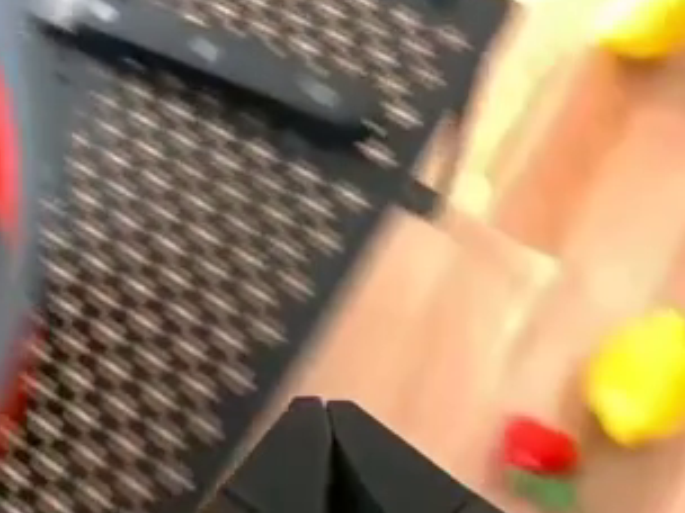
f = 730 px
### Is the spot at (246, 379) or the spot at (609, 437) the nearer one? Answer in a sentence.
In the comparison between the spot at (246, 379) and the spot at (609, 437), the closer to the camera is the spot at (246, 379).

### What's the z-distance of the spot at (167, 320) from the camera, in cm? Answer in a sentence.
The z-distance from the camera to the spot at (167, 320) is 20.4 centimeters.

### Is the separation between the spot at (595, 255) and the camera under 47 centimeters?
Yep

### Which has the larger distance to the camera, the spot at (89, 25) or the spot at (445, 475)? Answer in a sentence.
Of the spot at (89, 25) and the spot at (445, 475), the more remote from the camera is the spot at (89, 25).

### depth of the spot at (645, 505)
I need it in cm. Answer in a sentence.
From the lens, the spot at (645, 505) is about 31.5 centimeters away.

